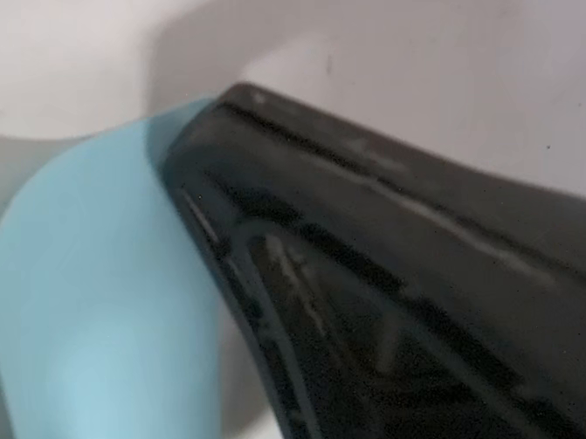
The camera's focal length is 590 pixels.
3D dist the point at x=275, y=352 to the paper located at x=100, y=339 ... 3 cm
Distance (the point at x=86, y=108, the point at x=47, y=333) ... 3 cm
the point at x=173, y=294 distance from viewpoint ... 10 cm
shallower of the point at x=47, y=333 and the point at x=275, y=352 ... the point at x=47, y=333
camera depth of the paper located at x=100, y=339 ... 9 cm
